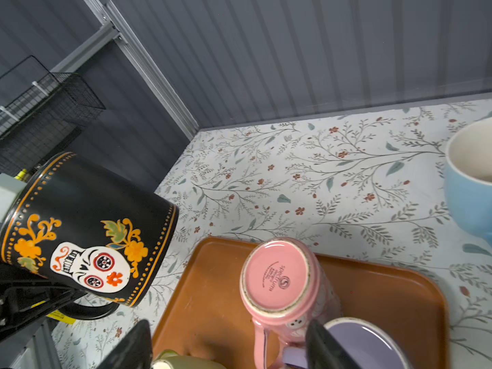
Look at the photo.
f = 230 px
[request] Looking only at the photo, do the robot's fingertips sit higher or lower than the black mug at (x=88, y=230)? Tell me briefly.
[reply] The robot's fingertips are lower in the photo.
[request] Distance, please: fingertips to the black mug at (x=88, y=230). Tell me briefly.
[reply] 0.13 m, roughly.
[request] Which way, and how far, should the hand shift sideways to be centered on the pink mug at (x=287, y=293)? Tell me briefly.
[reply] 0.06 m right, more or less.
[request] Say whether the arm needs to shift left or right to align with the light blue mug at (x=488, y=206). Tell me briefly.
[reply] right
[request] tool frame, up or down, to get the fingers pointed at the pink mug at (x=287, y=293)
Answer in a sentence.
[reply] You'd move down.
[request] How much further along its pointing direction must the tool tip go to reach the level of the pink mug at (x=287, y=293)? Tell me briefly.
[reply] 0.10 m from the fingertips.
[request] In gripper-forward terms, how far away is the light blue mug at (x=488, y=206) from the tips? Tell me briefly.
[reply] About 0.12 m.
